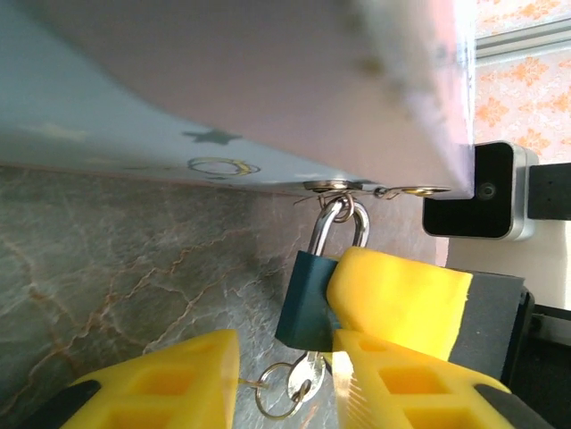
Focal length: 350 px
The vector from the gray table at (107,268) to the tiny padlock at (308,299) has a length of 2 in.
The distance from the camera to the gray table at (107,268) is 3 in.
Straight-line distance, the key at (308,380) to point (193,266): 2 in.
